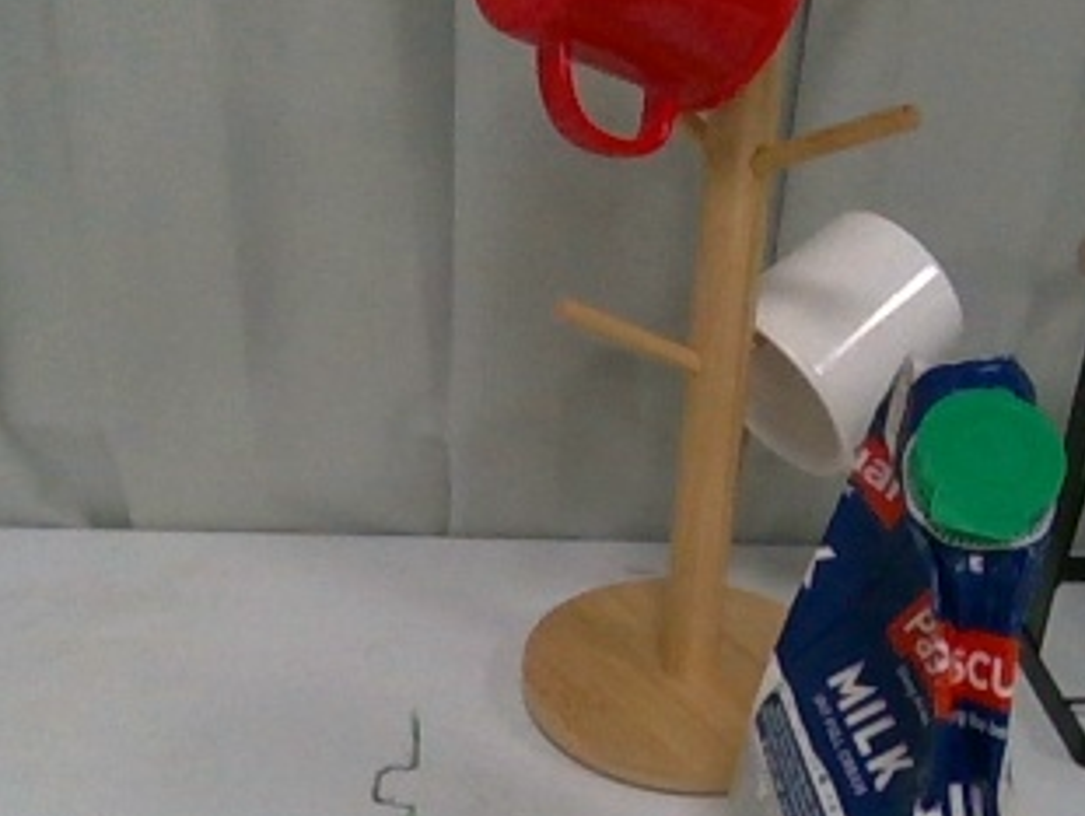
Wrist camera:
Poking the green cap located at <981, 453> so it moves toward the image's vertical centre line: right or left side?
right

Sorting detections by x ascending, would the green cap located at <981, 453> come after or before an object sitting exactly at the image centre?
after

